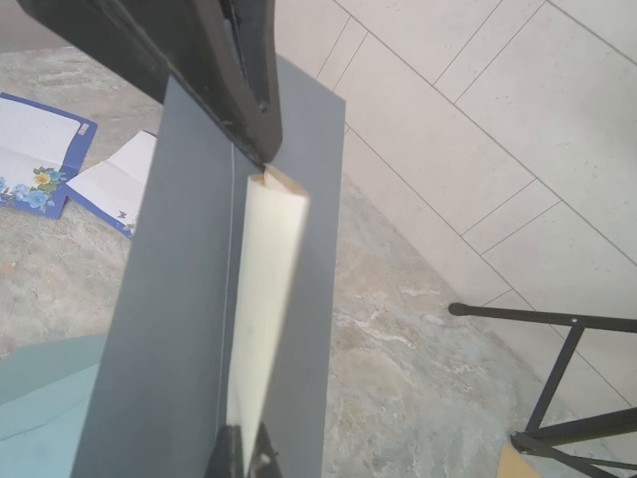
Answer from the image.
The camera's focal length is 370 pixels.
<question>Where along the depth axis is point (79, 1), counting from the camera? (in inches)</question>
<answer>Approximately 2.7 inches.</answer>
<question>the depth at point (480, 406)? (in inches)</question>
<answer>Approximately 21.7 inches.</answer>
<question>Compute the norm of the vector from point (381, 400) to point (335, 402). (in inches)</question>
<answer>Approximately 2.5 inches.</answer>
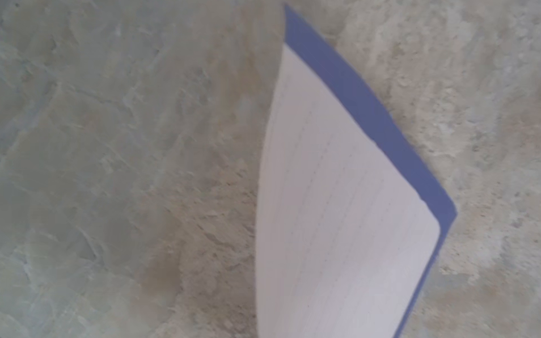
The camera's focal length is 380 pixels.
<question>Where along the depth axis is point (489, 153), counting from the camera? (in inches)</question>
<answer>Approximately 6.1 inches.</answer>
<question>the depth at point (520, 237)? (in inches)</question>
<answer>Approximately 6.4 inches.</answer>
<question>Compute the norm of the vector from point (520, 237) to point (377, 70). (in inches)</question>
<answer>Approximately 3.8 inches.</answer>
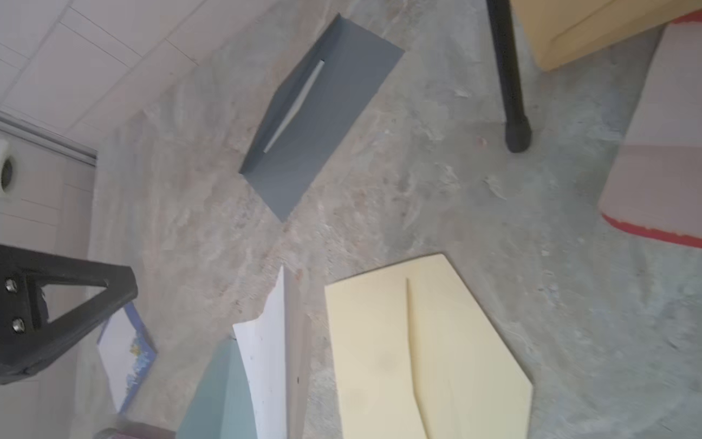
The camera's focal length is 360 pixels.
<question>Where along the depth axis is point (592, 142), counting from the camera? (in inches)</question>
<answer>Approximately 12.8 inches.</answer>
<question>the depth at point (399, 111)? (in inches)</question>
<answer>Approximately 16.3 inches.</answer>
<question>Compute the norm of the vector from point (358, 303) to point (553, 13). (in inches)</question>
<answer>Approximately 11.4 inches.</answer>
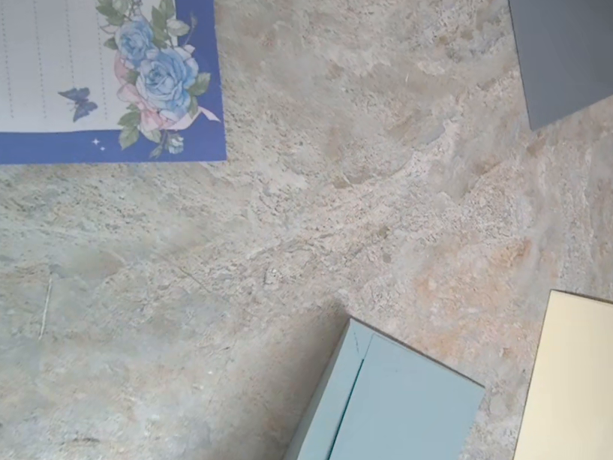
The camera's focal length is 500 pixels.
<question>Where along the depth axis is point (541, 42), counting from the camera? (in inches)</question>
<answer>Approximately 11.0 inches.</answer>
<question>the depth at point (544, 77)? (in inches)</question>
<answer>Approximately 11.2 inches.</answer>
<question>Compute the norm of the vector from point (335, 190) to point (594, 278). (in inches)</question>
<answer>Approximately 8.3 inches.</answer>
